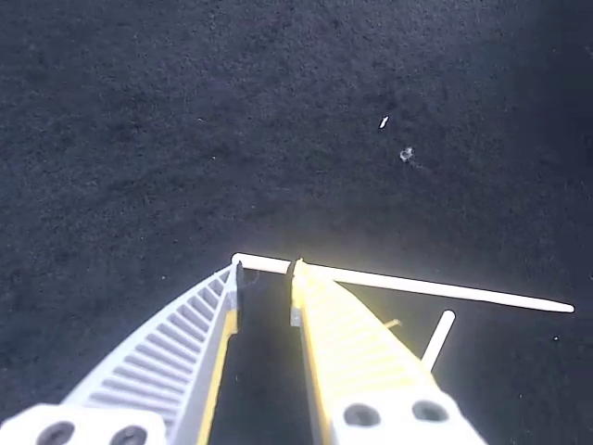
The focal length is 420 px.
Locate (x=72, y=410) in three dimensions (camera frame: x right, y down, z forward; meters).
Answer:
(-0.037, 0.034, 0.074)

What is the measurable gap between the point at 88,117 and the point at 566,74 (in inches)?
11.35

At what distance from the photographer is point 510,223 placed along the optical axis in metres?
0.231

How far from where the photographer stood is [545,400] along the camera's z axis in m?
0.211

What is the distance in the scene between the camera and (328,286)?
0.127 meters

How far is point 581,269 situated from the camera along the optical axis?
23.9 centimetres

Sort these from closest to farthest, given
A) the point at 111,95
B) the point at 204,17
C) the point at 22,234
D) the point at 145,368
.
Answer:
1. the point at 145,368
2. the point at 22,234
3. the point at 111,95
4. the point at 204,17

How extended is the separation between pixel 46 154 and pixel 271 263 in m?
0.100

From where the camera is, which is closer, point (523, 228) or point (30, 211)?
point (30, 211)

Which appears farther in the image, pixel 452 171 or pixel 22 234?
pixel 452 171

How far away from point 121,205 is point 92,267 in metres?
0.027

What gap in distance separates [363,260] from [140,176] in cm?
10.6

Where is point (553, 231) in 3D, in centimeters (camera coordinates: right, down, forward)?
(15.2, 0.8, 23.9)

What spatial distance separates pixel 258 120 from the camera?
0.650 ft

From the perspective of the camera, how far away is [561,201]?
24.7 centimetres

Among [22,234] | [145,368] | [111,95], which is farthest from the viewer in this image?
[111,95]

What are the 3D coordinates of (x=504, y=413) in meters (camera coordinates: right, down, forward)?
(0.105, 0.094, 0.202)

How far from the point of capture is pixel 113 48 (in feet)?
0.611

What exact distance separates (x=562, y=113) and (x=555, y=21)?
0.238ft

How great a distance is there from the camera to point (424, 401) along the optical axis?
0.078 metres

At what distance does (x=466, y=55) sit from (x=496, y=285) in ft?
0.443

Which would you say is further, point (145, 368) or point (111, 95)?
point (111, 95)

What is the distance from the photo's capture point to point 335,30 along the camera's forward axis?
224 mm
